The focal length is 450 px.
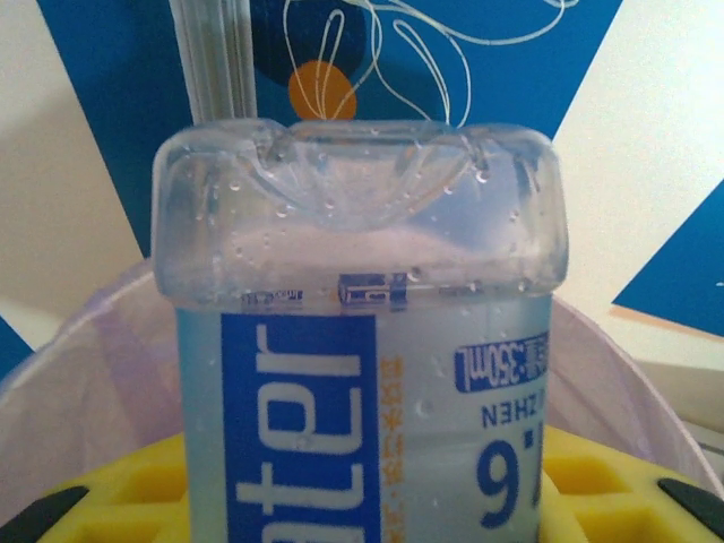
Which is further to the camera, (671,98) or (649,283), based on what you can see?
(649,283)

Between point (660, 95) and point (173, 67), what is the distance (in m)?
0.343

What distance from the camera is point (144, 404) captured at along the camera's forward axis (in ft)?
0.716

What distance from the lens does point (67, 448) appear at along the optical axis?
0.179 metres

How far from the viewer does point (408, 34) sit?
12.46 inches

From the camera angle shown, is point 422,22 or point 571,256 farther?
point 571,256

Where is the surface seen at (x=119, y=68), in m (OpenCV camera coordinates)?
(-0.155, -0.129, 0.280)

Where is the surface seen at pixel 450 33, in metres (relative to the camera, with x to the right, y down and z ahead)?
(0.061, -0.165, 0.308)

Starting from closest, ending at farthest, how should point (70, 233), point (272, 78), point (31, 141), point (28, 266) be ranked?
point (31, 141)
point (28, 266)
point (70, 233)
point (272, 78)

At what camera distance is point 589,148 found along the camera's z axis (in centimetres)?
33.4

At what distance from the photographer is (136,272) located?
0.190 meters

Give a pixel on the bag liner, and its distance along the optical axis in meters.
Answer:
(92,362), 0.179 meters

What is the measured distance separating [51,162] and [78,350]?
14.5 centimetres

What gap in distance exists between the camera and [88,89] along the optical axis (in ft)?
0.867

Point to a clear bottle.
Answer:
(362, 341)

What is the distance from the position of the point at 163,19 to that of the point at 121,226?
0.490 ft

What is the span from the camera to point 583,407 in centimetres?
19.9

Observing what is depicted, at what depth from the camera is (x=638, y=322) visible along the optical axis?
0.443m

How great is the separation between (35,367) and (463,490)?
164mm
